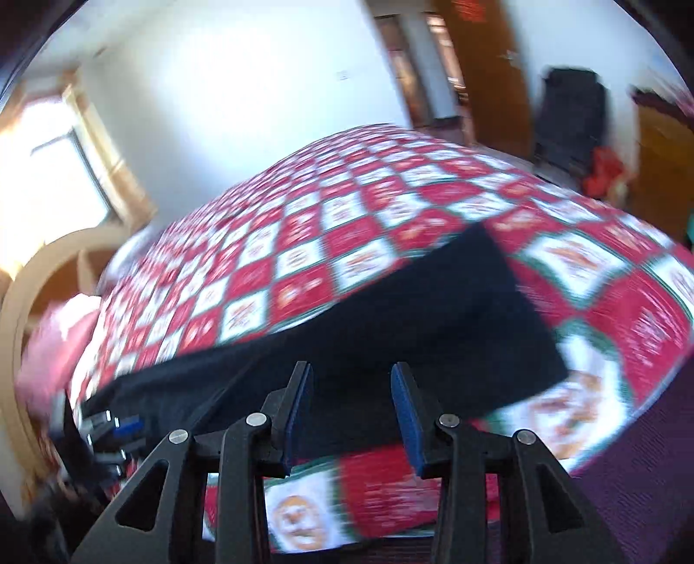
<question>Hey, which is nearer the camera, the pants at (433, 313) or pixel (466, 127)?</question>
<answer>The pants at (433, 313)</answer>
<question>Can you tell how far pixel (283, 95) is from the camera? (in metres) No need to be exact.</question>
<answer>~1.76 m</answer>
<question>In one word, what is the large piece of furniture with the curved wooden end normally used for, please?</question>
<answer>Sleeping</answer>
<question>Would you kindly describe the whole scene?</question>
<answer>The photo shows a room with white walls, where a dark garment is spread out on a red, white and green checkered cover. A bright window with a curtain is on the left, and a brown door stands open in the background. Two dark gripper fingers with blue inner edges reach in from the bottom of the view.</answer>
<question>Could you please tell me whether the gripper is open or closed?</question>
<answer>It is open.</answer>
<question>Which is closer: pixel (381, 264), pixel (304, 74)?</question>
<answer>Pixel (381, 264)</answer>
